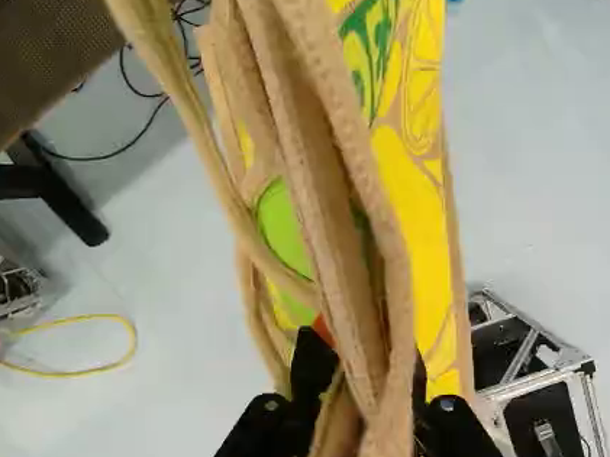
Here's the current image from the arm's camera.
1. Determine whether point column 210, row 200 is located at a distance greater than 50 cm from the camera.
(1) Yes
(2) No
1
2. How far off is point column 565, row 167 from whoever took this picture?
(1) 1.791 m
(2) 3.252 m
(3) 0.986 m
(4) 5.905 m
3
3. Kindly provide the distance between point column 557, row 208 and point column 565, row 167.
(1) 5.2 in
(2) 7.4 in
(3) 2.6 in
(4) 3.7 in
1
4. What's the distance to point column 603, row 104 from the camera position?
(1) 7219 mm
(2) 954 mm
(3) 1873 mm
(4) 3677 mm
2
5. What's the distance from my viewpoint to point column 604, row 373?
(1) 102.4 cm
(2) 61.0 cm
1
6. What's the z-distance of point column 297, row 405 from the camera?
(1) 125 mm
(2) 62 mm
1
